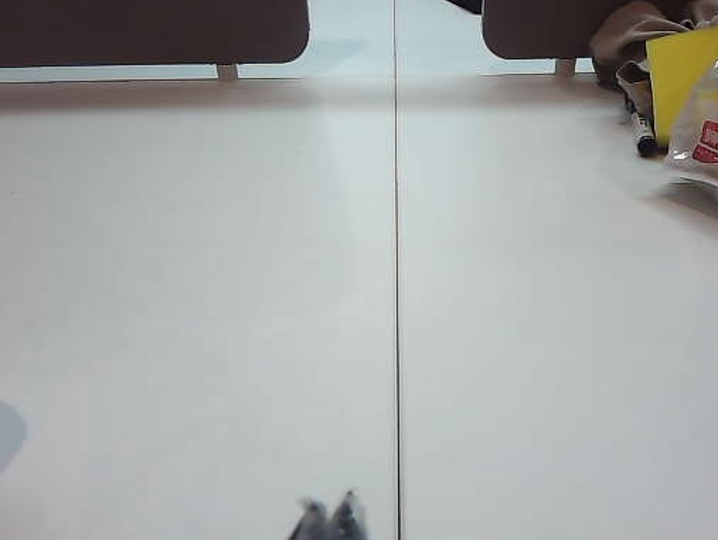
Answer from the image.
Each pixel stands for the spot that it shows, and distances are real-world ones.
Input: Based on this photo, what's the distance between pixel column 118, row 370 and pixel column 506, row 57?
Output: 58.8cm
Input: What's the distance from my viewpoint to pixel column 383, row 217?
Output: 47.5cm
Input: Which is the closer of the two, pixel column 118, row 370 or pixel column 142, row 150?
Output: Pixel column 118, row 370
Input: distance pixel column 142, row 150 and pixel column 509, row 19
Output: 42.7cm
Input: Please report the distance between the lens and pixel column 506, row 57.
Output: 75.0cm
Input: Quick one: depth of pixel column 509, row 19?
Output: 72.3cm
